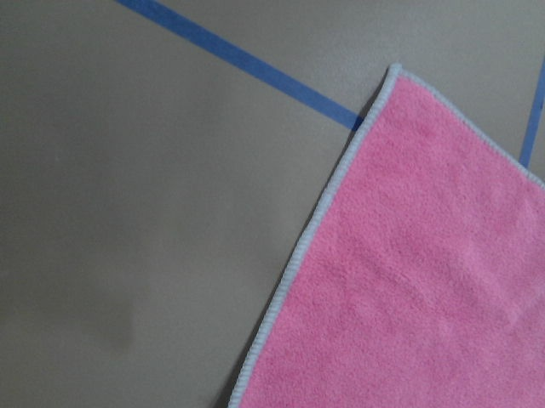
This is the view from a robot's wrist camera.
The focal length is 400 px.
[request] Which is more close to camera, pixel (417, 213) or pixel (174, 335)?
[reply] pixel (174, 335)
[request] How far does the camera sit from pixel (356, 346) in metres? A rough figure will do. Leave out the unit.
[reply] 0.22
[request] What's the depth to pixel (173, 248) in metres? A rough figure will do. Leave out the unit.
[reply] 0.19
[request] how far away is pixel (257, 73) from the camera in this shot
In metres, please. A rough figure will do. Leave out the unit.
[reply] 0.21
[request] depth of pixel (440, 203)
In metres, please. A rough figure will do. Leave out the unit.
[reply] 0.25
[request] What is the depth value of pixel (204, 21) in metres? A rough figure will do. Leave out the unit.
[reply] 0.20
